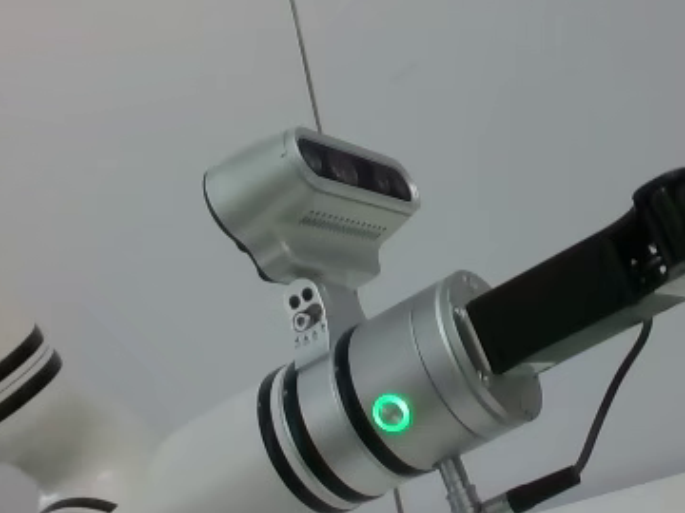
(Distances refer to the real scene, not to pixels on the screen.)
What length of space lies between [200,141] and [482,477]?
306 millimetres

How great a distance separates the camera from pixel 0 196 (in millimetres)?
775

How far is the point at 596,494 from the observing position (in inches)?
32.77

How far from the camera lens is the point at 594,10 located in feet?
2.706

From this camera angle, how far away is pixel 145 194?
787 mm

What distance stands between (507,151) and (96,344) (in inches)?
12.23

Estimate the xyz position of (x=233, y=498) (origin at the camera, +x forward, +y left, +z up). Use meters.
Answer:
(0.429, 0.039, -0.088)

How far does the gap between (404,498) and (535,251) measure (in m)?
0.198

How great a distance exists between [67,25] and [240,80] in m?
0.115

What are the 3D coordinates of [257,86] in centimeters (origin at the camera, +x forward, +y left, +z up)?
(79.4, 5.7, 11.6)

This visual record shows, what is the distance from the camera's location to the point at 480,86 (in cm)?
81.4

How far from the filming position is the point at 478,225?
814 millimetres

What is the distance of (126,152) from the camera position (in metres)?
0.785

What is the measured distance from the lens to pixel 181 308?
2.588 ft

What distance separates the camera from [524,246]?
2.685 feet

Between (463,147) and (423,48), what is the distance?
75 millimetres

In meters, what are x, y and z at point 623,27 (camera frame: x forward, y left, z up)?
(0.828, -0.205, 0.168)

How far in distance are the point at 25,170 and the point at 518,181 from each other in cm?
33.2
